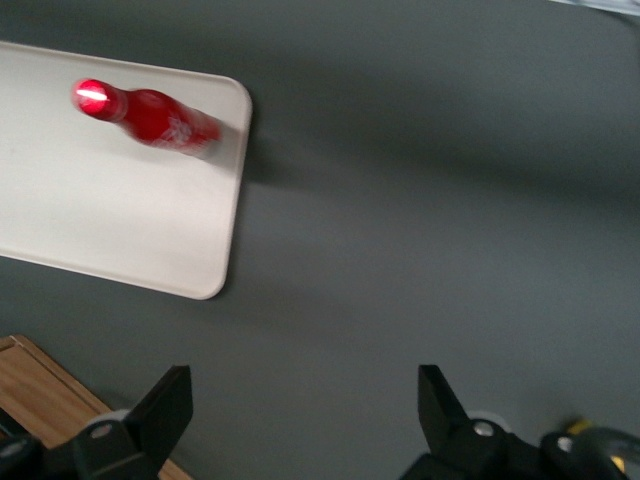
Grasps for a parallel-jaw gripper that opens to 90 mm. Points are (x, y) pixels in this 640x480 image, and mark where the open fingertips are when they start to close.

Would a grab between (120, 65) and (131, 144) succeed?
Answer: Yes

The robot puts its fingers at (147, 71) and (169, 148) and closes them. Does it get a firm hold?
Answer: No

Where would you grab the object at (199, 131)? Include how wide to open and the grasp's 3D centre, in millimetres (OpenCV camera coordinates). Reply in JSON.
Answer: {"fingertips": [[117, 141], [136, 80]], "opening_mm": 49, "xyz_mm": [-154, -101, 298]}

